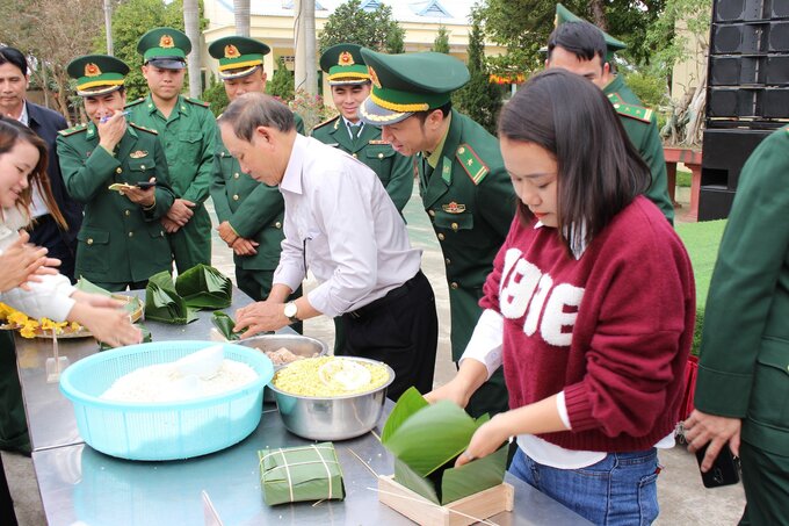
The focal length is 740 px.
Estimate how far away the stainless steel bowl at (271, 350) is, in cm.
216.0
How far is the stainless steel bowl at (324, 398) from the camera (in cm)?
167.2
